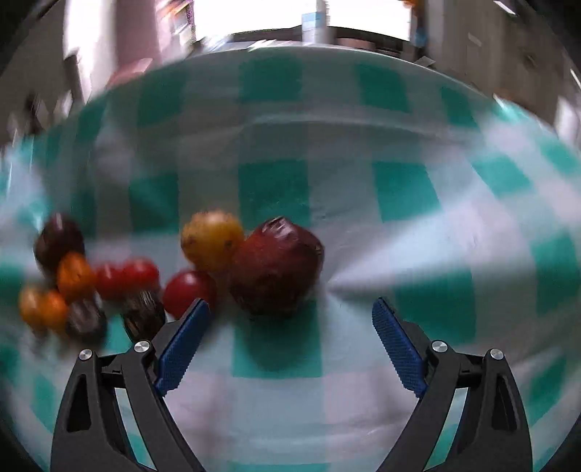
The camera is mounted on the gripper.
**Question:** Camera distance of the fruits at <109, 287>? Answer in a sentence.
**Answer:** The estimated depth of the fruits at <109, 287> from the camera is 13.7 cm.

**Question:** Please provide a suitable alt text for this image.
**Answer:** Robotic gripper facing a cluster of colourful fruit-like objects on a teal and white checked cloth.

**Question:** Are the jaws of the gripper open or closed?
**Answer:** The jaws of the gripper are open.

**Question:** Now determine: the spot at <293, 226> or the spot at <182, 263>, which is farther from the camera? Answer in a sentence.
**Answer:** Of the spot at <293, 226> and the spot at <182, 263>, the camera is farther from the spot at <182, 263>.

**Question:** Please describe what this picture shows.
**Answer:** A two-fingered gripper with dark blue pads points towards a group of round, fruit-like objects in dark red, red, orange and near-black, resting on a surface with a teal and white pattern.

